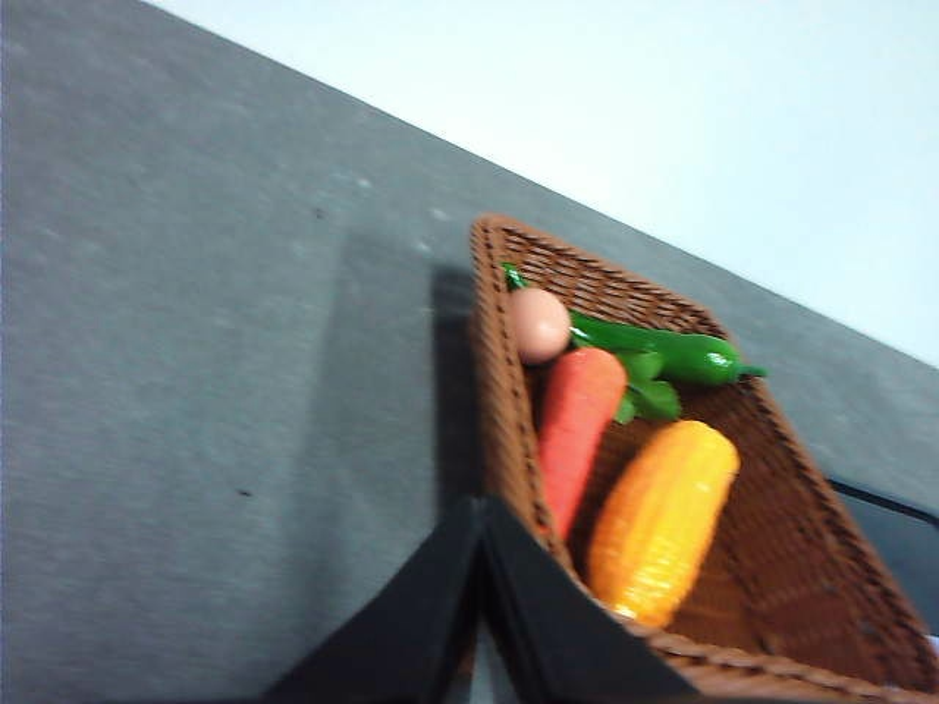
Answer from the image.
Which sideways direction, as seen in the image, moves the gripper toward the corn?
right
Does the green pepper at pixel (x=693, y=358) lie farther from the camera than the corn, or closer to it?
farther
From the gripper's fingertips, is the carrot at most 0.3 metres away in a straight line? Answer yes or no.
yes
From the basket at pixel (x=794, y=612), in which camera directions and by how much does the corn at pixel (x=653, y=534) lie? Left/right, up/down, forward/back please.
left: 0.08 metres, then up: 0.05 metres, then back: 0.05 metres
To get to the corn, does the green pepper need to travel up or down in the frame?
down
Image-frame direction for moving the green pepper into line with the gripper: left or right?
left
